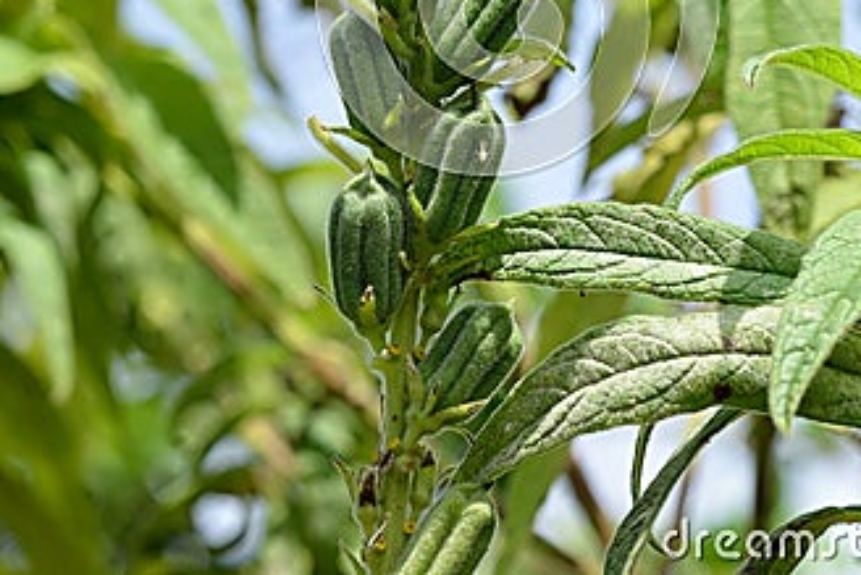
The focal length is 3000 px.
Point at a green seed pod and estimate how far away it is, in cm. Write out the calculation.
Pixel: (368, 250)
Edges: (366, 326), (368, 171)
Span in the image = sqrt((368 - 366)^2 + (326 - 171)^2) = 155 px
Actual span ≈ 2.4 cm
Distance = focal length * actual span / span in the image = 3000 * 2.4 / 155 = 46.5 cm
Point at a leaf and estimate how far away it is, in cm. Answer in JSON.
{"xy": [628, 255], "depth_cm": 48.1}
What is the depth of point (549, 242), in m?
0.481
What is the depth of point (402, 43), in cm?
48.7
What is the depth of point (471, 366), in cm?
47.9
